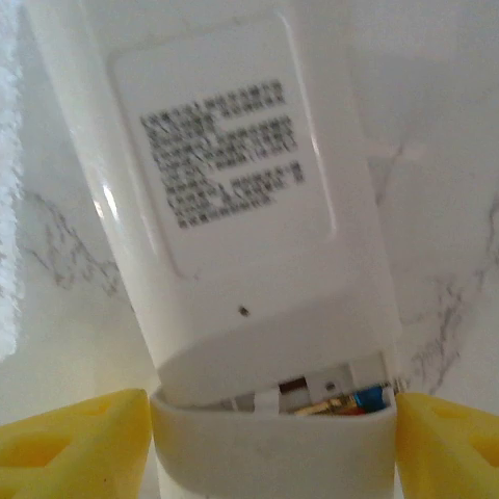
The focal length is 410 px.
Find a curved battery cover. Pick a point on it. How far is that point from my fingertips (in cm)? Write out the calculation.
Where the fingertips would meet: at (271, 410), depth ≈ 9.3 cm
Curved battery cover: at (274, 452), depth ≈ 8.3 cm
Forward = object depth - fingertip depth = 8.3 - 9.3 = -1.0 cm
Right of the fingertips ≈ 0.1 cm
Down from the fingertips ≈ 0.5 cm
Straight-line distance = sqrt(forward^2 + right^2 + down^2) = sqrt((-1.0)^2 + 0.1^2 + 0.5^2) = 1.1 cm
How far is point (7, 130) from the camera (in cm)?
8.5
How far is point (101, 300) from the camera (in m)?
0.094
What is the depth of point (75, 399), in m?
0.098
